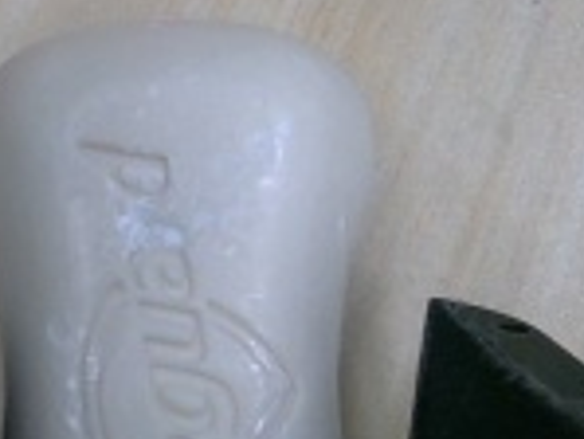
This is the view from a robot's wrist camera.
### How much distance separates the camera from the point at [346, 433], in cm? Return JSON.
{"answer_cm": 12.0}

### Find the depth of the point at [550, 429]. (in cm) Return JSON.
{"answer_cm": 7.7}

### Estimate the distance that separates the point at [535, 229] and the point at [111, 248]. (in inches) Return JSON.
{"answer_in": 2.7}

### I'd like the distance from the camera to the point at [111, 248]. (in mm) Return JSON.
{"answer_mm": 91}

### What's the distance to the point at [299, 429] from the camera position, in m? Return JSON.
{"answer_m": 0.091}

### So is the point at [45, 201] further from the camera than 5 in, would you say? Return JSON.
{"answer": false}

